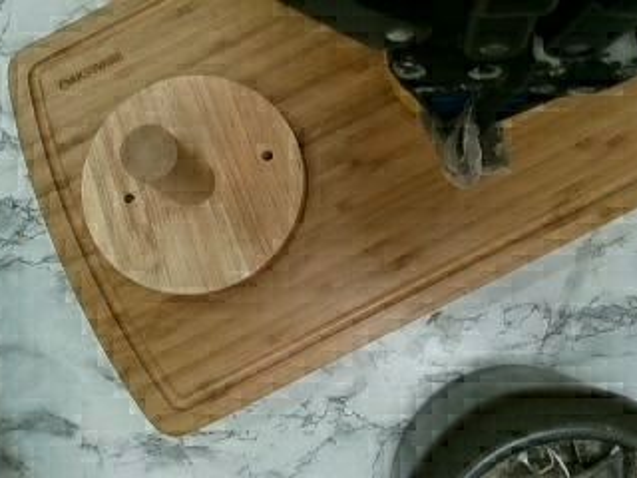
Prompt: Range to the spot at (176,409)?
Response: Approx. 39.9 cm.

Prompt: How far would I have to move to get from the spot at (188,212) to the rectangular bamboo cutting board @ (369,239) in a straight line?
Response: Approx. 11.6 cm.

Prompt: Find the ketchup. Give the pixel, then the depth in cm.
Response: No ketchup in this image.

